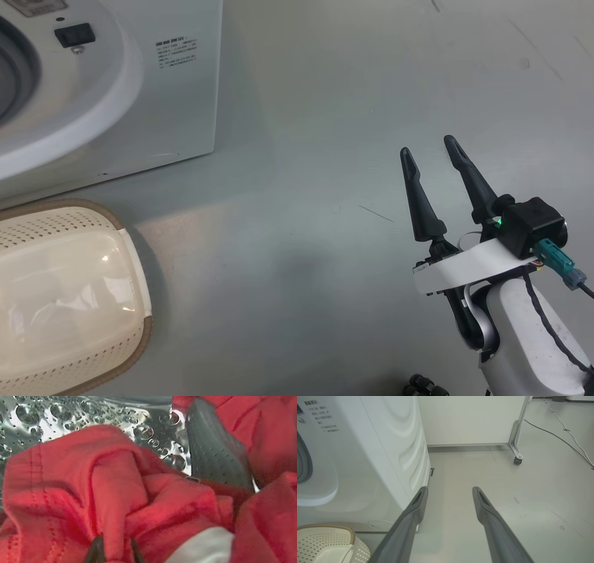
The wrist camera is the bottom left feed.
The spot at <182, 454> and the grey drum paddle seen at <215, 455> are 2.4 inches apart.
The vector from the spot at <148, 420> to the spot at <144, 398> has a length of 1.5 inches.
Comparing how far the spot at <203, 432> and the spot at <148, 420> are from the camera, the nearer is the spot at <203, 432>.
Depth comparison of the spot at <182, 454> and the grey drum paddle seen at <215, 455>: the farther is the spot at <182, 454>.
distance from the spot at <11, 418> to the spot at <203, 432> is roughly 8.2 inches
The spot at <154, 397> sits 13.7 inches from the camera.
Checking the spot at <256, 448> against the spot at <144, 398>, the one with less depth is the spot at <256, 448>.
